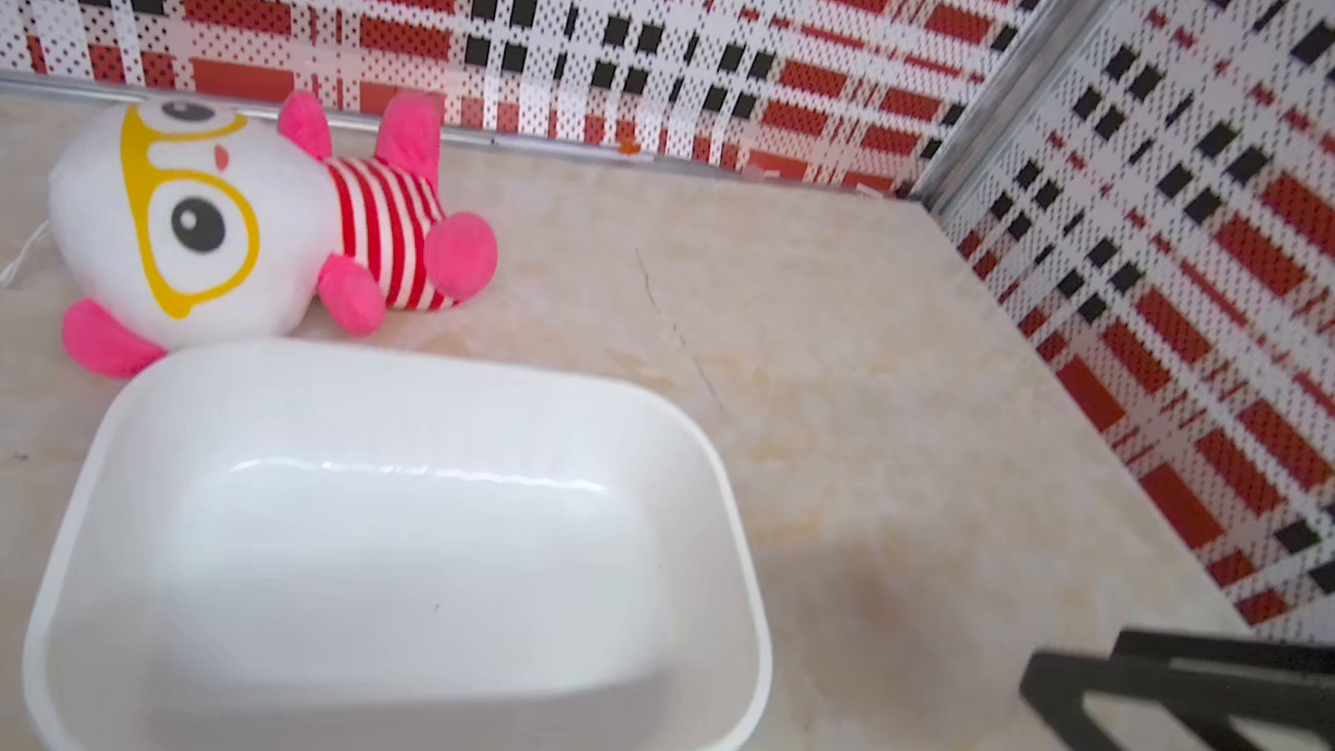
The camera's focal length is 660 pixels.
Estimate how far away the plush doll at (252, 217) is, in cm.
31.3
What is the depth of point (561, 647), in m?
0.30
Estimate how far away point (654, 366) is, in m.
0.43
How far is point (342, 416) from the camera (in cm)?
30.0
